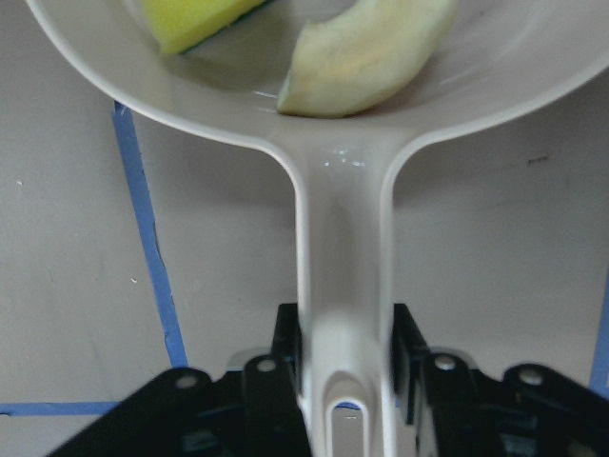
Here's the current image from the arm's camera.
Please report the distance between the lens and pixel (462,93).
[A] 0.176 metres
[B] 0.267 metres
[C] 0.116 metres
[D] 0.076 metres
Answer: [A] 0.176 metres
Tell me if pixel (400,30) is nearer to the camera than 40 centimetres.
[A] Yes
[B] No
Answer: [A] Yes
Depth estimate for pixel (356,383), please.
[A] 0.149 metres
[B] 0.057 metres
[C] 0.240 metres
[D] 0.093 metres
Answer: [A] 0.149 metres
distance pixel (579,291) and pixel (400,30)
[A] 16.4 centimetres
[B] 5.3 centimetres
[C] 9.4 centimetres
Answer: [A] 16.4 centimetres
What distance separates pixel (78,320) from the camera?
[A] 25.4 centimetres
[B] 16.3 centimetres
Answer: [A] 25.4 centimetres
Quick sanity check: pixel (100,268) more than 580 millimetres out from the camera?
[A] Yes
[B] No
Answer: [B] No
